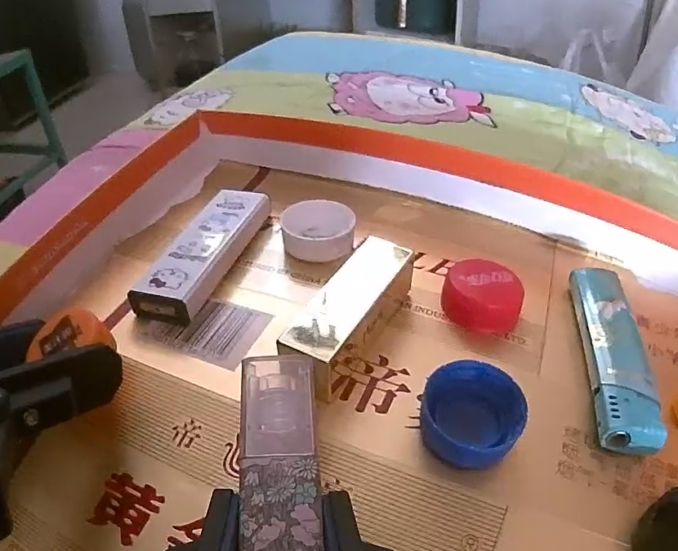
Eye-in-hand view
distance camera to the red cap at pixel (483,295): 17.1 centimetres.
distance the gold box at pixel (348,309) to the blue cap at pixel (472,414): 4.8 centimetres.
point (254,56) vs the gold box at pixel (348,309) nearer camera: The gold box at pixel (348,309).
lens-to-long teal lighter at pixel (615,360) distance: 14.8 centimetres.
point (144,192) distance from lens: 22.5 centimetres.
